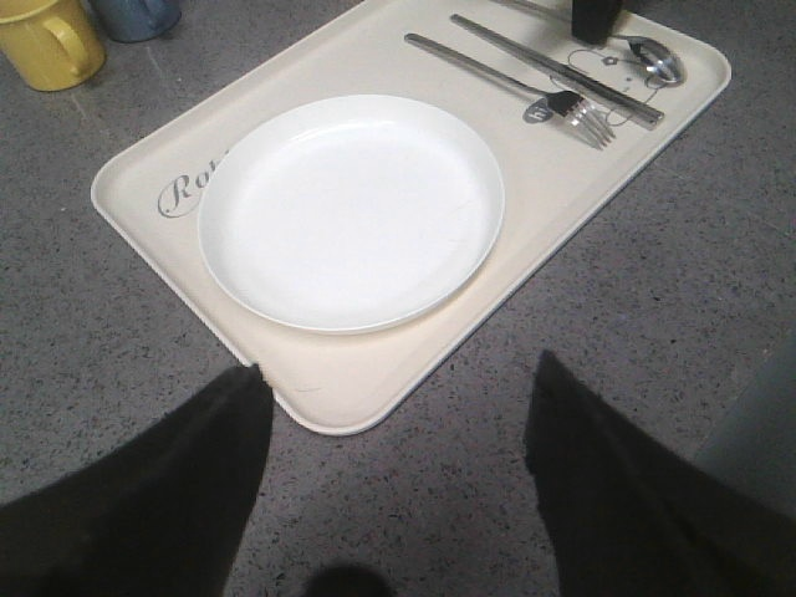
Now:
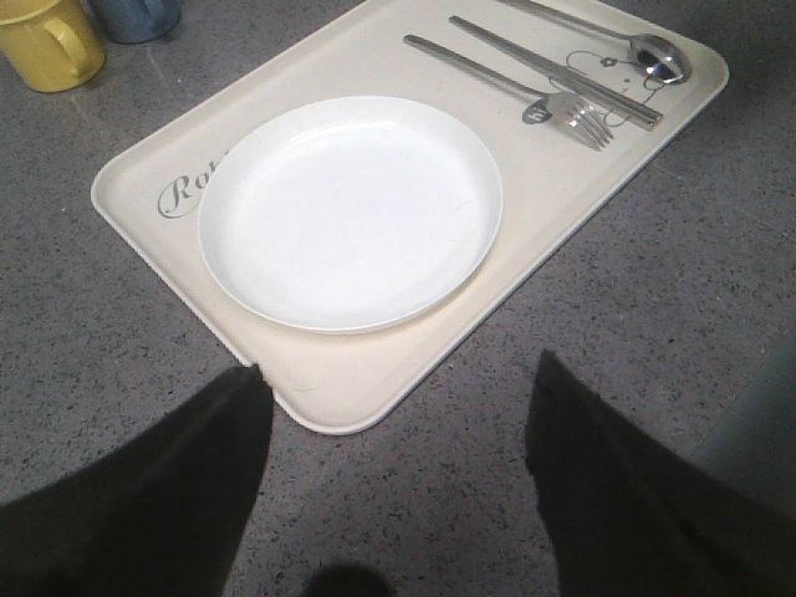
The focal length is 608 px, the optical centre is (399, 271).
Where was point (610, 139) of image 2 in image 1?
[611, 139]
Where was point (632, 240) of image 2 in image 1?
[634, 240]
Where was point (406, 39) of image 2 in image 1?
[407, 37]
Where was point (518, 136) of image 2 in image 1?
[519, 135]
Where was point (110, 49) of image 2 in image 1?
[110, 47]
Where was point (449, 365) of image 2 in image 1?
[450, 365]
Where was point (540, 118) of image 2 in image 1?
[542, 117]
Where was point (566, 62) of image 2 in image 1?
[568, 61]
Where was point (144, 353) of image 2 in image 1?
[144, 353]
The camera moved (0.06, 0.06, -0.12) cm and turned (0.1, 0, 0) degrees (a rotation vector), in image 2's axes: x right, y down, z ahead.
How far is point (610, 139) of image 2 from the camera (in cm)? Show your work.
Same point in image 1: (611, 139)
Lens distortion: small
Without the rotation = (611, 139) rotated by (-0.1, 0, 0) degrees = (611, 140)
Disparity in x = 611 − 610 = 1 px, too small to triangulate
Depth ≈ 40.2 cm
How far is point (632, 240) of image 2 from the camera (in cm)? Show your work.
Same point in image 1: (634, 240)
Lens distortion: small
Without the rotation = (634, 240) rotated by (-0.1, 0, 0) degrees = (634, 241)
Disparity in x = 634 − 632 = 2 px, too small to triangulate
Depth ≈ 35.6 cm
